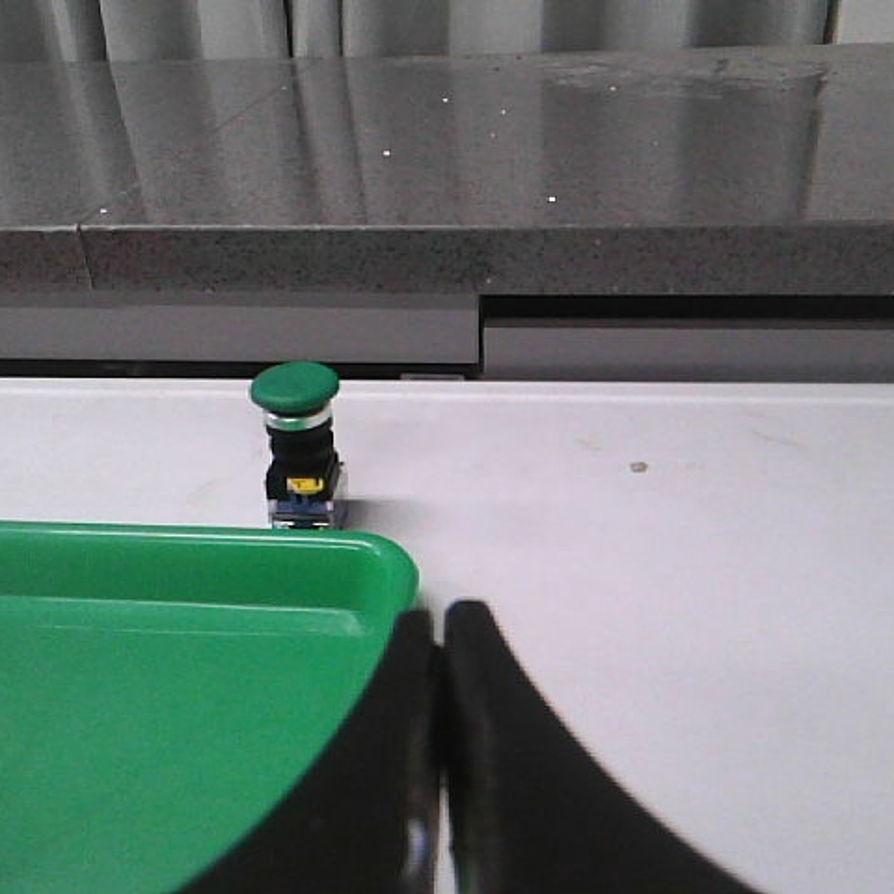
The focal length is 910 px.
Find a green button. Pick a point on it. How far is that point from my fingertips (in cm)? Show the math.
Where the fingertips would meet: at (457, 677), depth ≈ 11.7 cm
Green button: at (293, 390), depth ≈ 38.7 cm
Forward = object depth − fingertip depth = 38.7 − 11.7 = 27.0 cm
Right of the fingertips ≈ -6.2 cm
Down from the fingertips ≈ -4.7 cm
Total distance = √(forward² + right² + down²) = √(27.0² + (-6.2)² + (-4.7)²) = 28.1 cm
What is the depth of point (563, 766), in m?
0.08
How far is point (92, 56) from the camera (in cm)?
107.2
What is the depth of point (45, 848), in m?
0.29
